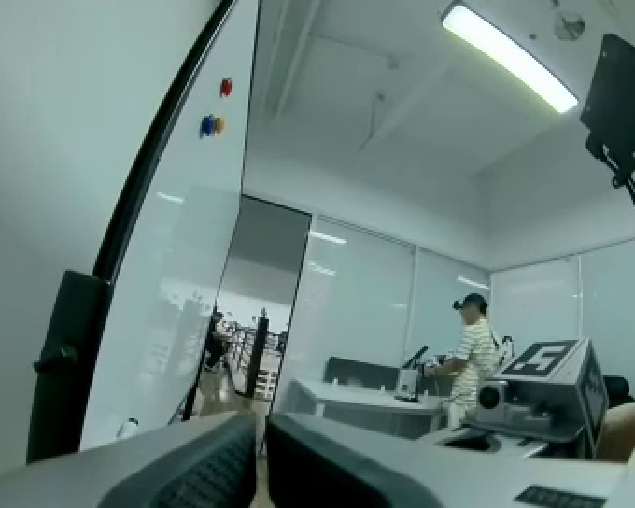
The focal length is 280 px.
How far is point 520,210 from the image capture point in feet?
10.024

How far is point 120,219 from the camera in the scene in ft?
0.577

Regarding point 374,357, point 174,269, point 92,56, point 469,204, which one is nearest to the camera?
point 174,269

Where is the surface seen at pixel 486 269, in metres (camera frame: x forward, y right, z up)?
(3.295, 2.073, -0.172)

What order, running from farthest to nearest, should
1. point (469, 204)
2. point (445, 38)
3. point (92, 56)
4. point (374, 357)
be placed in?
point (469, 204), point (374, 357), point (445, 38), point (92, 56)

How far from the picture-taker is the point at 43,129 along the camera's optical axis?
0.451 m

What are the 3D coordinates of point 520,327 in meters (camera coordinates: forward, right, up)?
(2.779, 2.232, -0.759)

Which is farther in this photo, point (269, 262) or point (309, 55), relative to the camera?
point (269, 262)

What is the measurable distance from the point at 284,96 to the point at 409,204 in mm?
1713

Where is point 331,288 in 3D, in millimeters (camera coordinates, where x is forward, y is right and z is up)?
(2618, 134, -320)

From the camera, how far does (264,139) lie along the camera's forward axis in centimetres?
269.5

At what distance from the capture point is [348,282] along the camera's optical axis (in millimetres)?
2682

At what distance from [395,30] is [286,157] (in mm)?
1471

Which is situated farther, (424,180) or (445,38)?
(424,180)

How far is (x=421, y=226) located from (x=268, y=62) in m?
2.214

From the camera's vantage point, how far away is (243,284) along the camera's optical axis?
12.700 ft

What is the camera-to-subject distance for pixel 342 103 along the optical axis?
274.2 cm

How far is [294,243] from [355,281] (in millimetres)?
1454

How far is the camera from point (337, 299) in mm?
2614

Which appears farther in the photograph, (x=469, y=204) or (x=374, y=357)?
(x=469, y=204)

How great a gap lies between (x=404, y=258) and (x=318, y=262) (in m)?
0.942

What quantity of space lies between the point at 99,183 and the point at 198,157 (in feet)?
2.320

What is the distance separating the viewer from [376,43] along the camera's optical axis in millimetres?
2059
